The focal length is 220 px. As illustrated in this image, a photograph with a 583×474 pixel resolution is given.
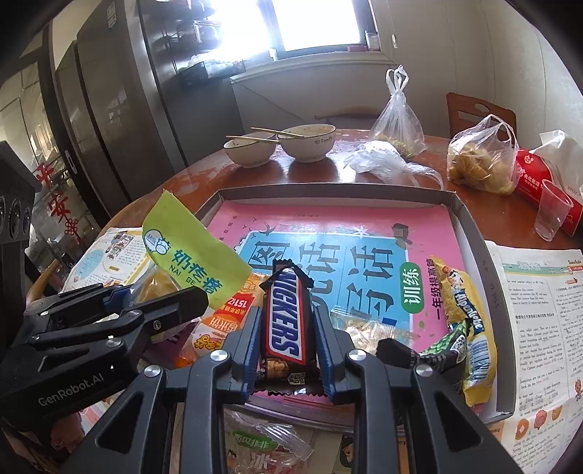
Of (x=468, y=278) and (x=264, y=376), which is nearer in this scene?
(x=264, y=376)

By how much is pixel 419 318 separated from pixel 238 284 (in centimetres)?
13.3

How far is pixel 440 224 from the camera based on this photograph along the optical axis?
0.635 feet

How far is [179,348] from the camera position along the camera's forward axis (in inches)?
6.13

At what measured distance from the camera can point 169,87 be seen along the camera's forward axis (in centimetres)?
62.0

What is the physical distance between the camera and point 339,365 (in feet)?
0.242

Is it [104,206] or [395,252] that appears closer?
[395,252]

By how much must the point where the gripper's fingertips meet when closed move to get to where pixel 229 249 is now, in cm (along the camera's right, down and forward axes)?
(-3.9, -4.0, 0.8)

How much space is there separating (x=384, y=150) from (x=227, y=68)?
943mm

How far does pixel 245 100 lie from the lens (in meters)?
1.066

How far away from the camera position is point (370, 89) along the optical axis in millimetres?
878

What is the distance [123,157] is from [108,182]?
31.8 centimetres

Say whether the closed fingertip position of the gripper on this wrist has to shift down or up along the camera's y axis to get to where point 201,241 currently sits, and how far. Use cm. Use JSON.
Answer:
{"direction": "up", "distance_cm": 4.5}

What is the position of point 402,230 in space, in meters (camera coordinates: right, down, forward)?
(0.116, -0.025, 0.207)

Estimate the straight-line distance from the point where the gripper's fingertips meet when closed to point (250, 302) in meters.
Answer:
0.037

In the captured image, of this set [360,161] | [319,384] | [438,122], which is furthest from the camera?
[438,122]

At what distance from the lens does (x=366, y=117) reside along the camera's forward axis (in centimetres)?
97.6

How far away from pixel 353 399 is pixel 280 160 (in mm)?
454

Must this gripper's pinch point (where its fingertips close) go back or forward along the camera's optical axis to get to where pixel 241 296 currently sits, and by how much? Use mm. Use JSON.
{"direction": "forward", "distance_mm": 30}

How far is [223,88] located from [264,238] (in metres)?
1.172

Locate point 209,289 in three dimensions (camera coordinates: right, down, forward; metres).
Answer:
(-0.049, 0.021, 0.131)

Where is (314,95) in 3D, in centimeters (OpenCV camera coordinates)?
(13.8, -87.0, 98.8)

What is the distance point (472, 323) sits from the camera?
0.326 feet

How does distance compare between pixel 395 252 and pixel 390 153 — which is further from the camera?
pixel 390 153

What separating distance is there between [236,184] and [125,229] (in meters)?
0.251

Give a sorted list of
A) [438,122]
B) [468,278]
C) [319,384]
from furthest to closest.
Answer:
[438,122], [468,278], [319,384]

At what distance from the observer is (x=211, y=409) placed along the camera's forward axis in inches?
2.05
